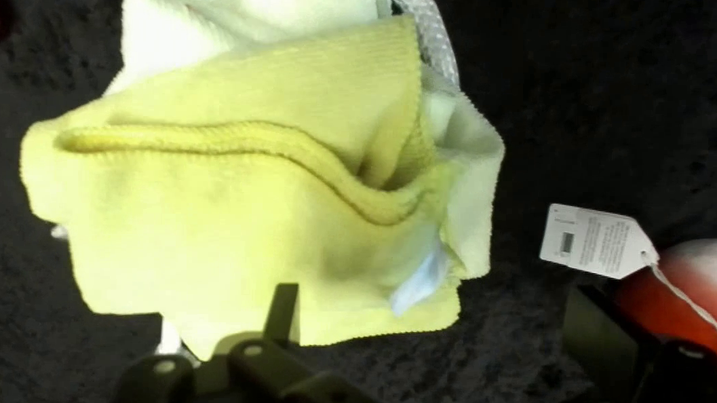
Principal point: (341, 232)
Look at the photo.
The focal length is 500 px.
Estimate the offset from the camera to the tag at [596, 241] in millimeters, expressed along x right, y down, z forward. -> (131, 4, 255)
